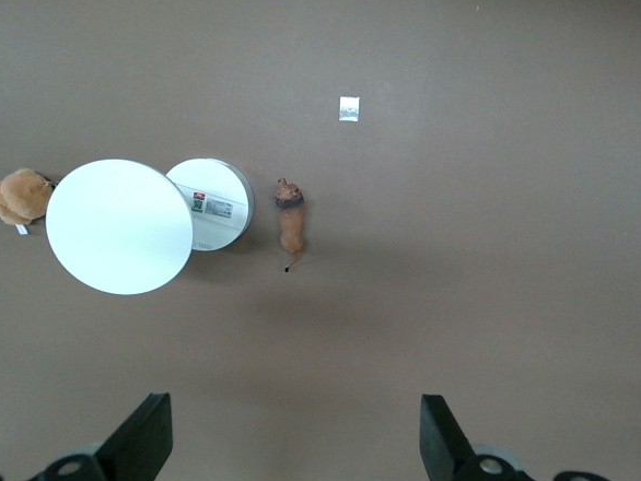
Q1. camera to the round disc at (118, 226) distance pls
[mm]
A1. 356 mm

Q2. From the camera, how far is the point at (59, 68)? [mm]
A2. 544 mm

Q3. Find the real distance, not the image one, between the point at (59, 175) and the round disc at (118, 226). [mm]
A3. 292 mm

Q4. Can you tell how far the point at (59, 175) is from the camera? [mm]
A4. 571 mm

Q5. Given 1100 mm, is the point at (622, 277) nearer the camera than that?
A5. Yes

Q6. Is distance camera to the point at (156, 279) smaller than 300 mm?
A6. No

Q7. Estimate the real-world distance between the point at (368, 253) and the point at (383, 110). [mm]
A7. 186 mm

